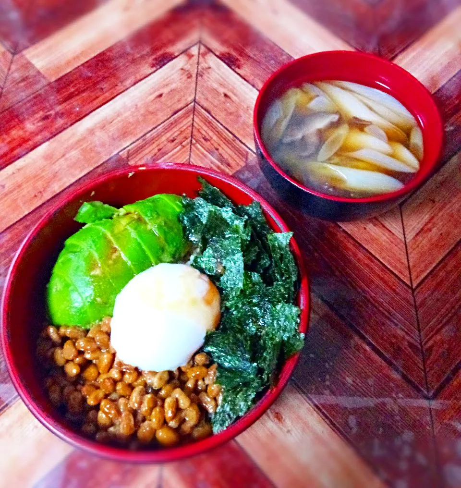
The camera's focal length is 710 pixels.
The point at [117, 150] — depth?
45.0 centimeters.
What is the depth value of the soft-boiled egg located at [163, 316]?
36.5 centimeters.
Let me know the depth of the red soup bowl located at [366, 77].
44.9 centimeters.
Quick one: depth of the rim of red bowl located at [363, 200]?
38.8 centimeters.
